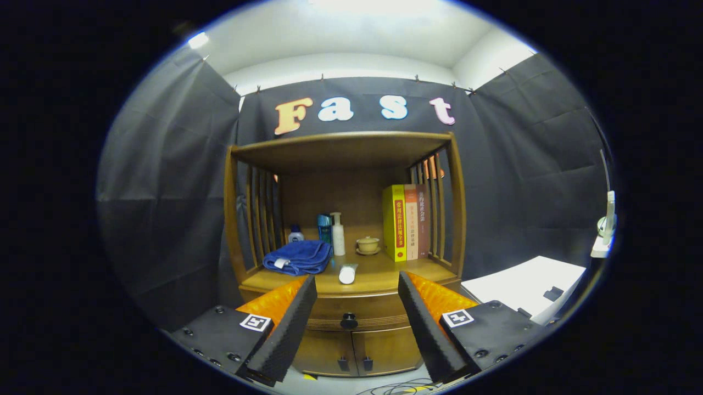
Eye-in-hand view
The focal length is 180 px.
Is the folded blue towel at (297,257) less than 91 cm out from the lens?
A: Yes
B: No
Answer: A
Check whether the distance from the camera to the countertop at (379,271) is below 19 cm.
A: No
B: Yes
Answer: A
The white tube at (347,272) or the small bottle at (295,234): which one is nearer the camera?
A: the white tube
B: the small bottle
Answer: A
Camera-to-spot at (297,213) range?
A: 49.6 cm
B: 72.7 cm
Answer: B
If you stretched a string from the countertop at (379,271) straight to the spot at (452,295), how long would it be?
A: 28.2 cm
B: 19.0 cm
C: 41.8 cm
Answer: C
